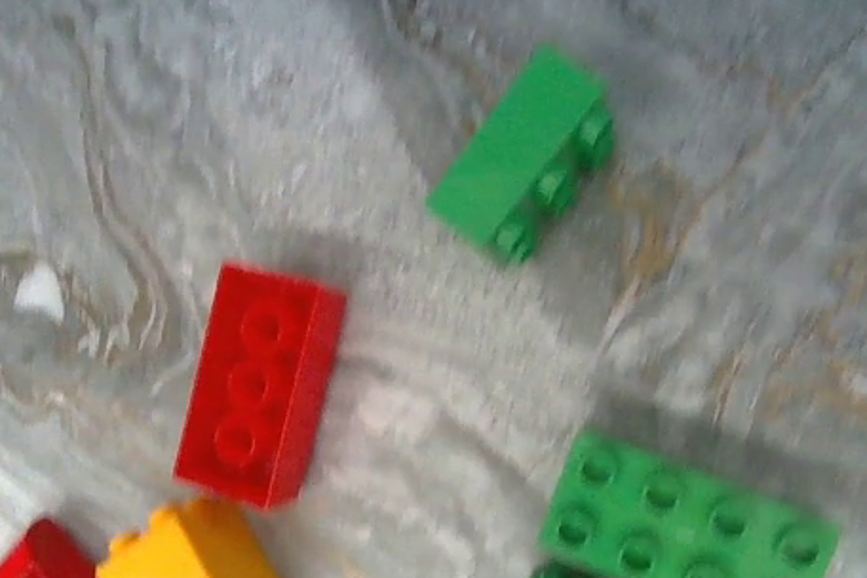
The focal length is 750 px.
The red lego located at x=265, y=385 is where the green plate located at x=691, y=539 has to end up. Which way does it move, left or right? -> left
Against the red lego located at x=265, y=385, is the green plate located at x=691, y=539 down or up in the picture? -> down
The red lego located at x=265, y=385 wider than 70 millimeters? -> no
